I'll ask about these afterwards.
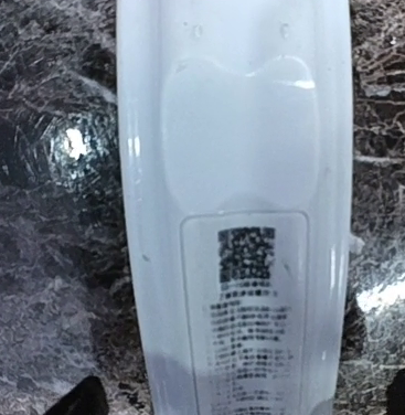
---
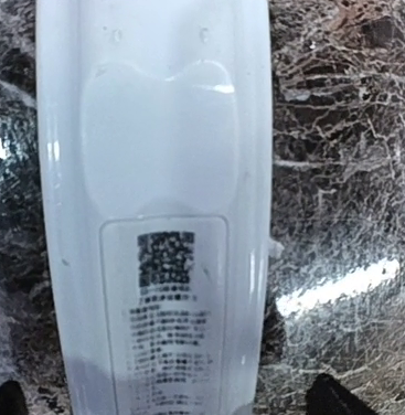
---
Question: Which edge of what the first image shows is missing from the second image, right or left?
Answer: left

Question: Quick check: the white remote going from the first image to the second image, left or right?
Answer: left

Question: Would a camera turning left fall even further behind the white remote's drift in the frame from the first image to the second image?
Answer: no

